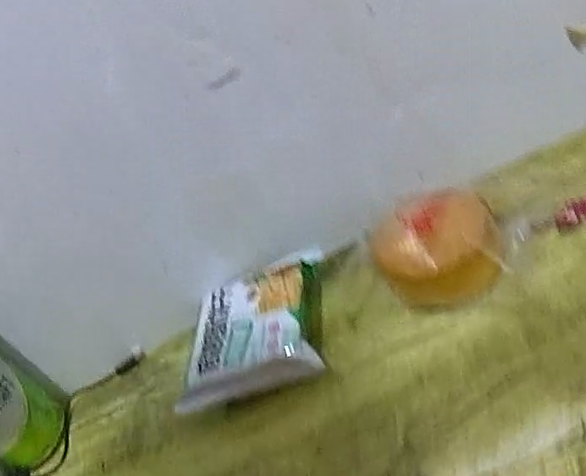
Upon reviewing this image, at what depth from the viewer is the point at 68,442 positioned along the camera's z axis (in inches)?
17.24

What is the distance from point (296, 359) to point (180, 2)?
0.696ft

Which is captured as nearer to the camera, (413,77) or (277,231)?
(413,77)

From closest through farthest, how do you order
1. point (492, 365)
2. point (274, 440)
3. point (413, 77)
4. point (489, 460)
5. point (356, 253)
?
point (489, 460) < point (492, 365) < point (274, 440) < point (413, 77) < point (356, 253)

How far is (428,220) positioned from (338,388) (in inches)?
4.13

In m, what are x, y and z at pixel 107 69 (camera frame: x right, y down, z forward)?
(-0.106, -0.103, 0.354)

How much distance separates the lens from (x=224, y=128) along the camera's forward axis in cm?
38.3

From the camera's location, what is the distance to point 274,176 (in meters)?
0.41

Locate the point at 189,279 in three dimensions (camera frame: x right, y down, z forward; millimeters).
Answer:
(-72, 28, 439)

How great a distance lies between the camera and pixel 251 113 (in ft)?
1.25

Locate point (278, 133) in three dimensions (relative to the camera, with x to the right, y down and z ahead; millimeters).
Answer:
(-9, -65, 390)

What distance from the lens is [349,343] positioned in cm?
36.4

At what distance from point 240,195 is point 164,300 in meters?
0.10

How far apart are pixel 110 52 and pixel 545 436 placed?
0.31m

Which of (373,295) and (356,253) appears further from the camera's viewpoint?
(356,253)

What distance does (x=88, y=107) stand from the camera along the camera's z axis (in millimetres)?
365

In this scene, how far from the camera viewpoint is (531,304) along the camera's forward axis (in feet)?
1.04

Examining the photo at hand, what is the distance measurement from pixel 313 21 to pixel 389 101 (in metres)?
0.07

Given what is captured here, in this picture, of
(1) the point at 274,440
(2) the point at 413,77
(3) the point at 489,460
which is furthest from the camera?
(2) the point at 413,77

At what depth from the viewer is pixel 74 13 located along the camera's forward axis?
33.3 centimetres

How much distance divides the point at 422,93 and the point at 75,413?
0.34m

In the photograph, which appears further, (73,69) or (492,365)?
(73,69)

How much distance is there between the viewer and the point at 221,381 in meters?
0.35
